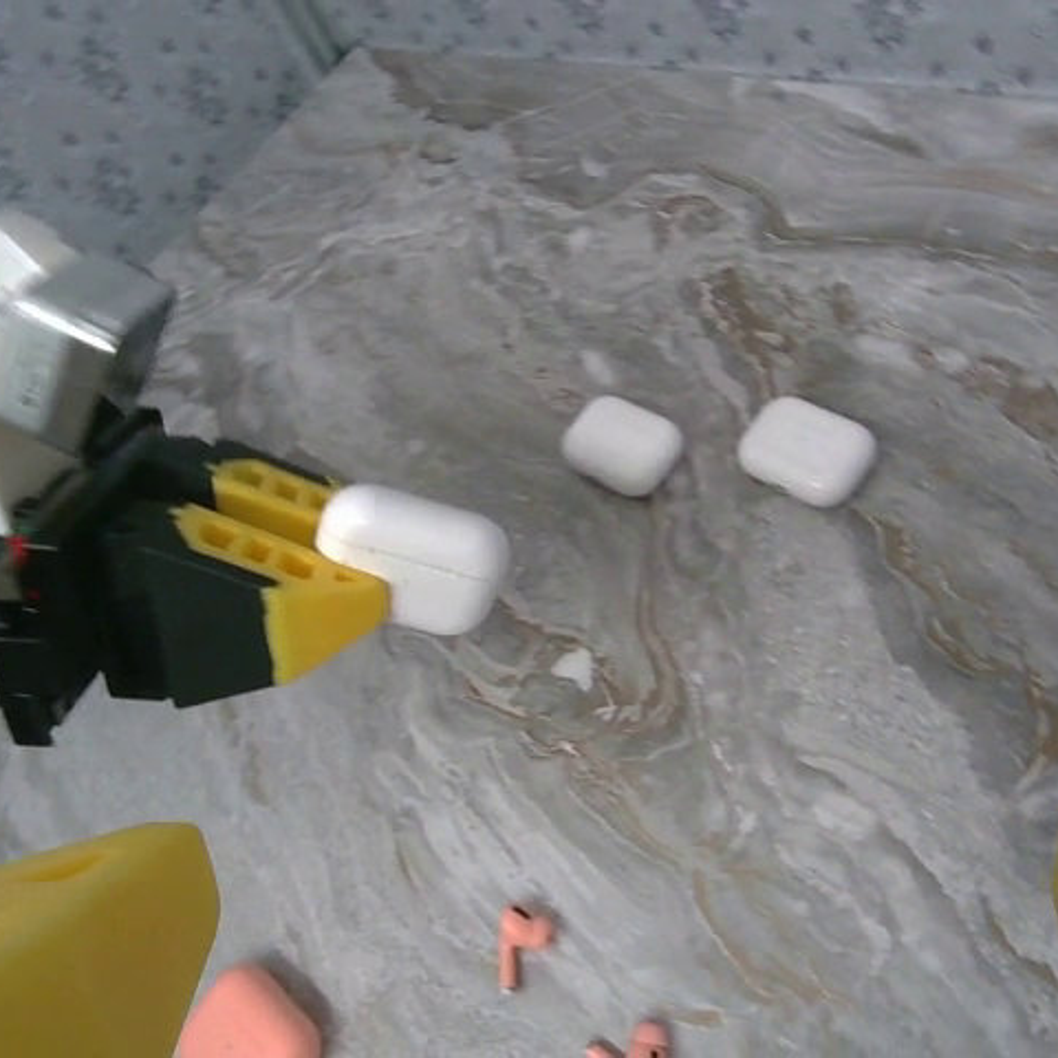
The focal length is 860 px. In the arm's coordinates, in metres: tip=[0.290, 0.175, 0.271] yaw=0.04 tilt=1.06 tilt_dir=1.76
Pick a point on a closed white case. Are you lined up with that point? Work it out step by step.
Closed white case: pixel (413, 558)
Going straight down, the gripper lands at: (834, 1019)
Error right in the image ≈ -0.099 m
Error up in the image ≈ 0.117 m
Image right, in the arm's axes = (cos(yaw), sin(yaw)) = (cos(0.04), sin(0.04)) = (0.999, 0.040)
Image up, in the arm's axes = (-sin(yaw), cos(yaw)) = (-0.040, 0.999)
Move = error right * image right + error up * image up = -0.099 * (0.999, 0.040) + 0.117 * (-0.040, 0.999) = (-0.104, 0.113) m
New position = tip + move = (0.290, 0.175) + (-0.104, 0.113) = (0.186, 0.288) m
Length of the move = sqrt((-0.104)^2 + 0.113^2) = 0.154 m
Lined up (within 0.02 m)? 0.154 >= 0.02, so no
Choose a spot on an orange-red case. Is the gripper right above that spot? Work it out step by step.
Orange-red case: pixel (250, 1021)
Going straight down, the gripper lands at: (834, 1019)
Error right in the image ≈ -0.226 m
Error up in the image ≈ 0.003 m
Image right, in the arm's axes = (cos(yaw), sin(yaw)) = (cos(0.04), sin(0.04)) = (0.999, 0.040)
Image up, in the arm's axes = (-sin(yaw), cos(yaw)) = (-0.040, 0.999)
Move = error right * image right + error up * image up = -0.226 * (0.999, 0.040) + 0.003 * (-0.040, 0.999) = (-0.226, -0.006) m
New position = tip + move = (0.290, 0.175) + (-0.226, -0.006) = (0.064, 0.169) m
Length of the move = sqrt((-0.226)^2 + (-0.006)^2) = 0.226 m
Lined up (within 0.02 m)? 0.226 >= 0.02, so no
